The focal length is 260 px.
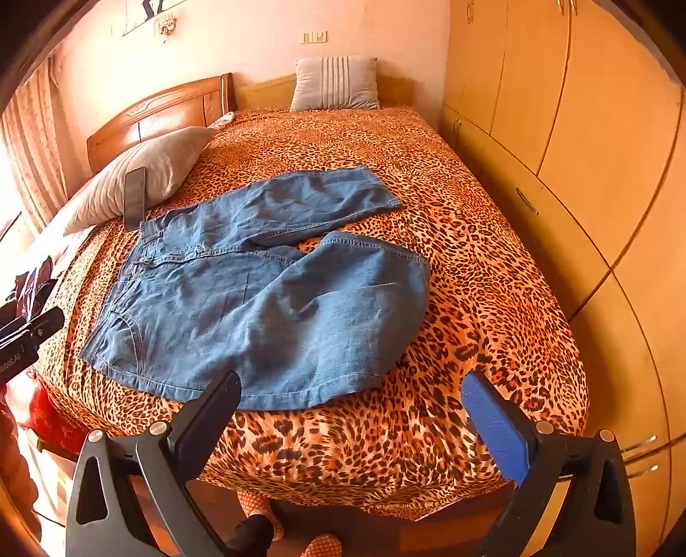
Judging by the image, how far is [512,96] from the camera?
63.4 cm

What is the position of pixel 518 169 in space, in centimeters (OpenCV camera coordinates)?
(60.6, -44.6, 72.8)

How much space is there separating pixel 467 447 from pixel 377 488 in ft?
0.367

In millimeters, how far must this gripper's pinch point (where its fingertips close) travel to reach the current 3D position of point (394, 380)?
177

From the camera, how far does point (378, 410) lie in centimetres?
26.6

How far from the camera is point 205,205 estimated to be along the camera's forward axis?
0.522 metres

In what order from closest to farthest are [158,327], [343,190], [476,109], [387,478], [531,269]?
[387,478] → [158,327] → [531,269] → [343,190] → [476,109]

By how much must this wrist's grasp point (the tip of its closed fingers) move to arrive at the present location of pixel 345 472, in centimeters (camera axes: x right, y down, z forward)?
(-0.5, 14.8, 9.8)

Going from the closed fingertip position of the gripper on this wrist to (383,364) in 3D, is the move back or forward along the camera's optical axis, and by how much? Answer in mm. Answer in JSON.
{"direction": "forward", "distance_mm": 136}

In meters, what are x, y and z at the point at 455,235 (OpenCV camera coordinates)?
(0.199, -0.110, 0.458)

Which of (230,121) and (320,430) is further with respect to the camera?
(230,121)

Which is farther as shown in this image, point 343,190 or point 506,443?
point 343,190

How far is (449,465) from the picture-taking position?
223mm

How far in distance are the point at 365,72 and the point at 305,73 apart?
34.4cm

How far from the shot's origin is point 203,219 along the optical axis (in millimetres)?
467

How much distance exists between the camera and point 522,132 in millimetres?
650

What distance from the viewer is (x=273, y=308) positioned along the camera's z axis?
321 mm

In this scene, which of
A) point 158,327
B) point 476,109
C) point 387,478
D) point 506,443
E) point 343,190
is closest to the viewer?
point 506,443

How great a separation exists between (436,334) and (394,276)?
9.4 centimetres

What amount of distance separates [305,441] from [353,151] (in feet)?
2.457

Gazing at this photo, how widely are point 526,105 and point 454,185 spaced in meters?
0.505

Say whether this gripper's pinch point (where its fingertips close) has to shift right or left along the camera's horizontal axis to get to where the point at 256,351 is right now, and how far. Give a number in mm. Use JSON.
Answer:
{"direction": "left", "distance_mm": 110}

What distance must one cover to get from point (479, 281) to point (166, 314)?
48.9cm

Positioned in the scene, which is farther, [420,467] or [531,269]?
[531,269]

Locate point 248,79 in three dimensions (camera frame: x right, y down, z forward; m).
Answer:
(-0.682, -1.452, 1.255)

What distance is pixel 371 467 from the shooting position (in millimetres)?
229

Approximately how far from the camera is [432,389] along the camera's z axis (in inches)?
11.05
